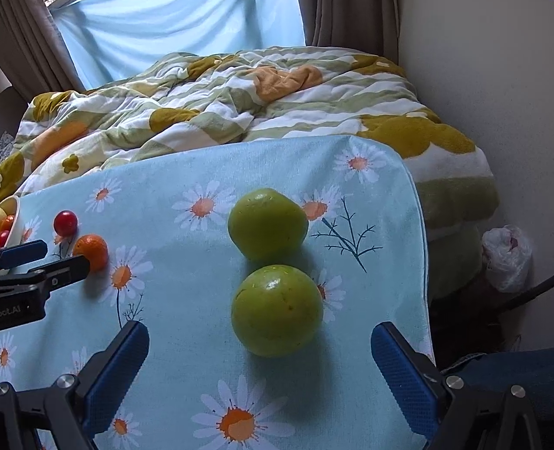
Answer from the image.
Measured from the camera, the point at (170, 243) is 21.6 cm away.
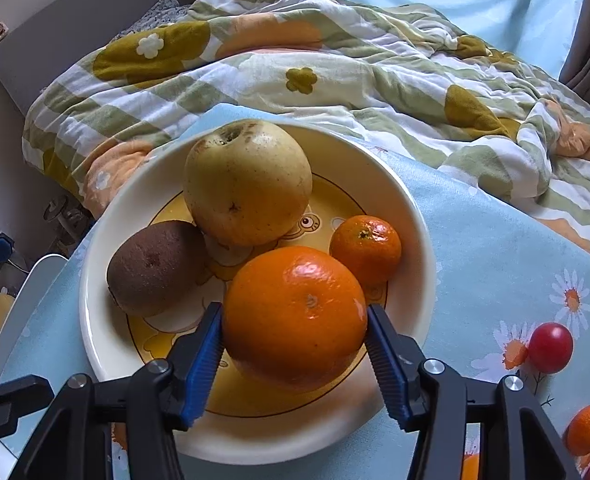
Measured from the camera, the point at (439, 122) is 48.1 cm away.
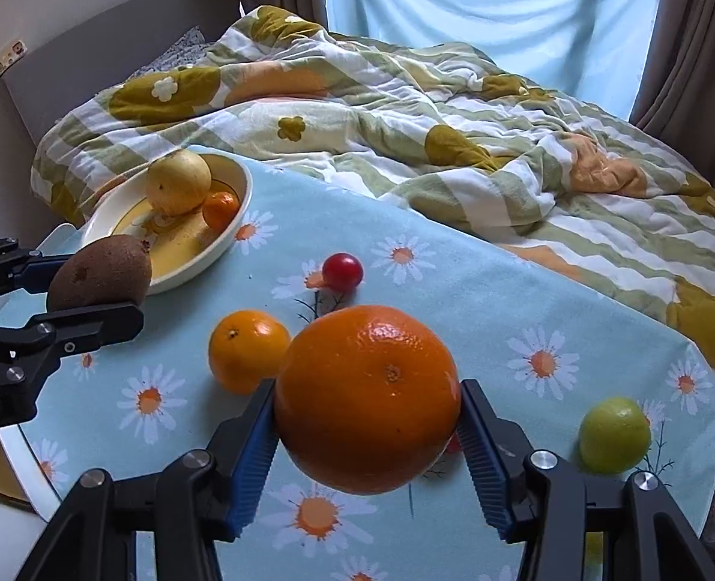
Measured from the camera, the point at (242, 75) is 80.6 cm away.
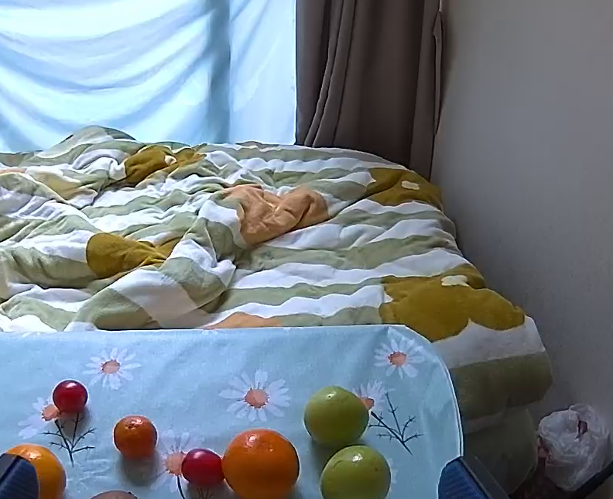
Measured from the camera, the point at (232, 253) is 92.0 cm away.
